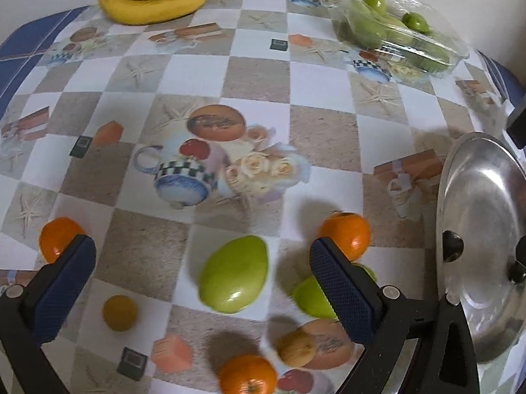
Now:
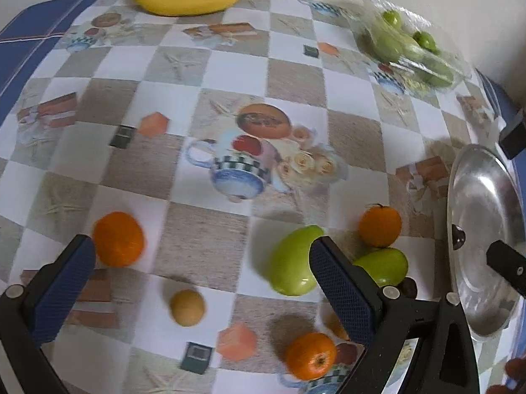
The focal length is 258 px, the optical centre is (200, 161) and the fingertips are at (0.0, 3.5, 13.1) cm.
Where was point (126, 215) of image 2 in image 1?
[71, 221]
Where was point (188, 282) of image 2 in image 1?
[126, 288]
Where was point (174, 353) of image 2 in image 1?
[112, 356]
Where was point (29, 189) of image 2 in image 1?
[6, 197]
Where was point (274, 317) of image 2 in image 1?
[213, 333]
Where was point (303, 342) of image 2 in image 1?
[234, 365]
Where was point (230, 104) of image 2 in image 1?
[183, 108]
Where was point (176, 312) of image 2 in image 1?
[110, 316]
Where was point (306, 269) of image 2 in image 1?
[237, 283]
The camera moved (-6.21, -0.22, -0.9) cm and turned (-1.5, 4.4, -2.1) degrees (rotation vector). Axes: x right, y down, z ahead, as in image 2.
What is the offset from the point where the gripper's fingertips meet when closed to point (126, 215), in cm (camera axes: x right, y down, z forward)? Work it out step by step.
In image 1: (71, 221)
Lens distortion: too large to triangulate
Depth ≈ 17.5 cm
Right of the camera ≈ -5.2 cm
Down from the camera ≈ 3.9 cm
From the fingertips = (right, down, depth) - fingertips = (-5.2, 3.9, 17.5) - (0.0, 3.5, 13.1) = (-5.2, 0.4, 4.4) cm
Would closing now pinch that exact spot? no
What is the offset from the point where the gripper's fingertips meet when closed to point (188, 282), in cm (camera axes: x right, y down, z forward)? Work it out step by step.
In image 1: (126, 288)
Lens distortion: too large to triangulate
Depth ≈ 17.6 cm
Right of the camera ≈ -0.9 cm
Down from the camera ≈ 9.0 cm
From the fingertips = (right, down, depth) - fingertips = (-0.9, 9.0, 17.6) - (0.0, 3.5, 13.1) = (-0.9, 5.5, 4.5) cm
Would closing now pinch that exact spot? no
